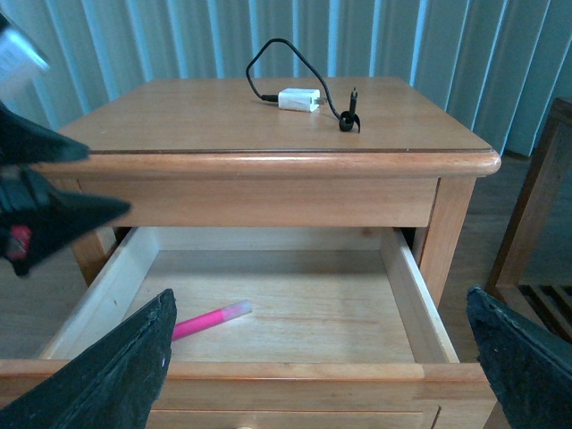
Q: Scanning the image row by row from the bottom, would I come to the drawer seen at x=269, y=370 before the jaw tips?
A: yes
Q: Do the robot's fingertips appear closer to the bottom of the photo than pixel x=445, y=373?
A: no
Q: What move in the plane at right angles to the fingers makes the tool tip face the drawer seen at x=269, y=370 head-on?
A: 0.020 metres left, then 0.144 metres down
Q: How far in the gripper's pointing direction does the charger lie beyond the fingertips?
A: 0.401 metres
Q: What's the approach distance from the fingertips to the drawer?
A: 0.084 metres
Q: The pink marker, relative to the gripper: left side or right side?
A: left
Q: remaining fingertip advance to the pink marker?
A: 0.224 metres
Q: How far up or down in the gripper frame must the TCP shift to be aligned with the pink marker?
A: 0.242 metres down
